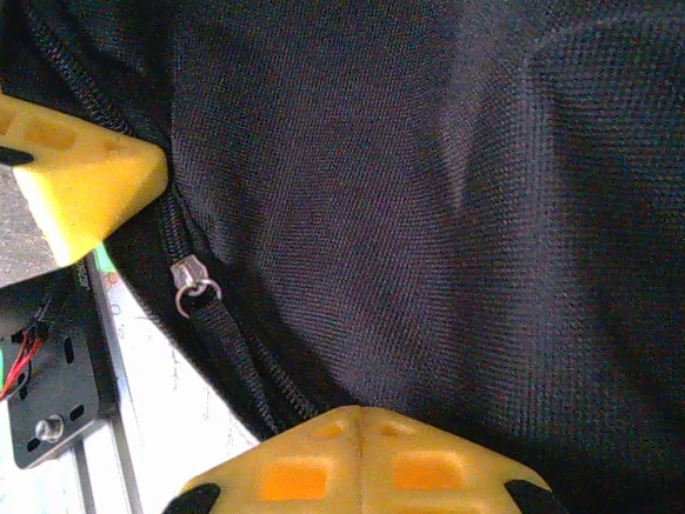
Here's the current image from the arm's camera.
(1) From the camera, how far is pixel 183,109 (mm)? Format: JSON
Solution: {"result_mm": 132}
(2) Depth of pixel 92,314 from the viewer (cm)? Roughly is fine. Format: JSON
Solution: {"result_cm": 26}
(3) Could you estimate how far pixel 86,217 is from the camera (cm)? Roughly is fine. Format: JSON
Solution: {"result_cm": 12}
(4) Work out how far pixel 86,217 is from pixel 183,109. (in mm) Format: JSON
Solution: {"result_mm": 39}
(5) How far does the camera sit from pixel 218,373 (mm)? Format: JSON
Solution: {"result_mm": 116}
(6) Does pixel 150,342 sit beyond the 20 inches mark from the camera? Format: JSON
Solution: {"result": false}
